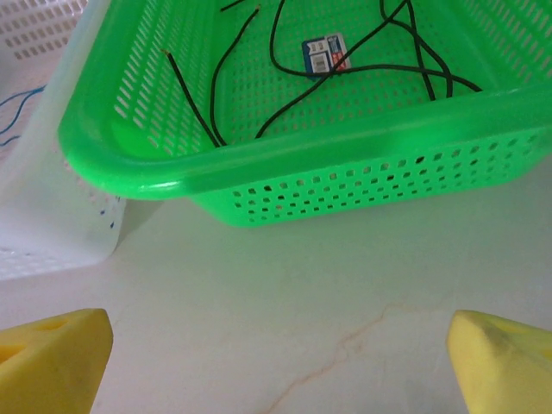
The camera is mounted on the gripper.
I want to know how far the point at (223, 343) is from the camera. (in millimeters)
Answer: 173 millimeters.
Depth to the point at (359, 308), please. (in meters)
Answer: 0.167 meters.
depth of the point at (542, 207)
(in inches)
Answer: 6.8 inches.
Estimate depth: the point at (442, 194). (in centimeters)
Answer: 19.0 centimeters.
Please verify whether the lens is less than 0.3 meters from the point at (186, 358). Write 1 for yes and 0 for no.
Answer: 1
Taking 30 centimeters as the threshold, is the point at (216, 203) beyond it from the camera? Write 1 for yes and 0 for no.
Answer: 0
